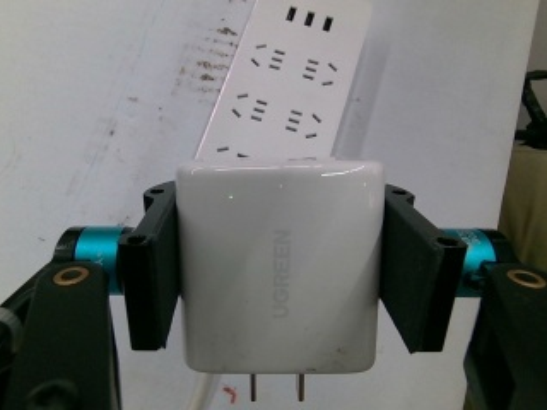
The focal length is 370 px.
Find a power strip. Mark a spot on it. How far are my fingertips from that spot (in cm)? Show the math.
Where the fingertips would meet: at (272, 229), depth ≈ 11.4 cm
Power strip: at (284, 93), depth ≈ 26.0 cm
Forward = object depth − fingertip depth = 26.0 − 11.4 = 14.6 cm
Right of the fingertips ≈ 2.1 cm
Down from the fingertips ≈ -8.6 cm
Straight-line distance = √(forward² + right² + down²) = √(14.6² + 2.1² + (-8.6)²) = 17.1 cm
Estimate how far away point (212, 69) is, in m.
0.297
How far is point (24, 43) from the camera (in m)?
0.306
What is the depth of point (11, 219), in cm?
27.2
